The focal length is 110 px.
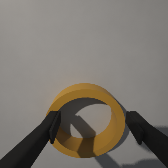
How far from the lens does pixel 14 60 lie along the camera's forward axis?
12.6 centimetres

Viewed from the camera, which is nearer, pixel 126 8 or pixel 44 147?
pixel 126 8

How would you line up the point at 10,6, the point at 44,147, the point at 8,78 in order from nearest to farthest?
1. the point at 10,6
2. the point at 8,78
3. the point at 44,147

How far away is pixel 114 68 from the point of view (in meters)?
0.134

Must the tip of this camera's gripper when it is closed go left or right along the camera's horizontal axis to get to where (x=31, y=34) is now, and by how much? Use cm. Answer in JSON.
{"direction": "left", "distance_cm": 6.8}

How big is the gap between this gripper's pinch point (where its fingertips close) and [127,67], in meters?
0.072

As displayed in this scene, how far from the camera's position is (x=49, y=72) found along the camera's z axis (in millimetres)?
132

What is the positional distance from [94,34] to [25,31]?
0.249 feet

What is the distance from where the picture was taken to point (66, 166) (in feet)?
0.576

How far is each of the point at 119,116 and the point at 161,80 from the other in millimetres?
76

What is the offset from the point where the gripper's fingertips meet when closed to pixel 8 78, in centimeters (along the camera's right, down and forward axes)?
(-10.2, -4.2, 1.3)

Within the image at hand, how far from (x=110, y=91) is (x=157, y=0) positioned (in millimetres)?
111

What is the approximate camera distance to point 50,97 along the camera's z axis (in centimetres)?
14.1

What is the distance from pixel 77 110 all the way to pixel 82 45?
8.5cm

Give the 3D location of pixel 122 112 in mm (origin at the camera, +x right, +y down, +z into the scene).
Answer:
(44, 33, 125)

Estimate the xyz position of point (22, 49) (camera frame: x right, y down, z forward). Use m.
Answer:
(-0.070, -0.040, 0.123)

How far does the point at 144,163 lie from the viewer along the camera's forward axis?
0.595 feet

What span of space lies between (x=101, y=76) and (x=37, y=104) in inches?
3.58

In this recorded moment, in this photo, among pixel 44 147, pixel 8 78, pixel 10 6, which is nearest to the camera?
pixel 10 6

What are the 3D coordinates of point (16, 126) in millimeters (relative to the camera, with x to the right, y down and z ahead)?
(-94, 59, 151)

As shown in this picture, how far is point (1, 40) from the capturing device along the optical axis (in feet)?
0.394

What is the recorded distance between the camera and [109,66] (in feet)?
0.438

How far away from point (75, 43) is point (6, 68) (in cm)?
8.6

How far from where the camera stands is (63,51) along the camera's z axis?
12.6 cm

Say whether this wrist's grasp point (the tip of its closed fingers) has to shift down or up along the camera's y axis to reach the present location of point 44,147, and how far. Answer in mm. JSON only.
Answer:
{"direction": "down", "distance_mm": 60}

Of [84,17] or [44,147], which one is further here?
[44,147]
